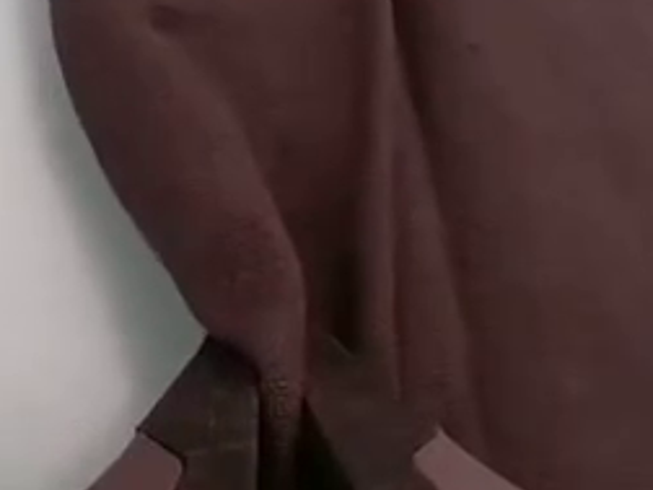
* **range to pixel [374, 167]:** 0.137 m
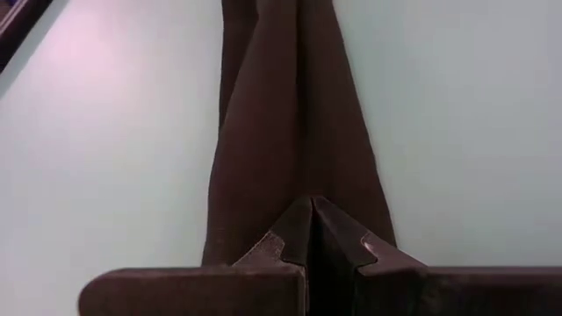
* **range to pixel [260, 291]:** 0.036 m
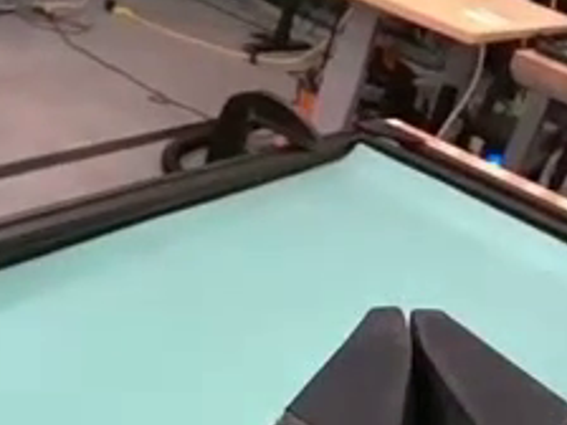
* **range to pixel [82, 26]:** 4.009 m
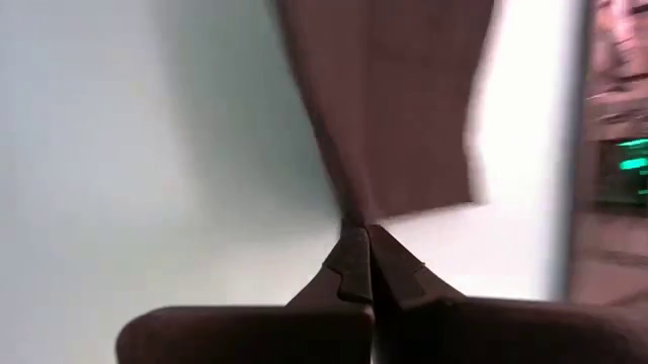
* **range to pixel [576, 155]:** 0.419 m
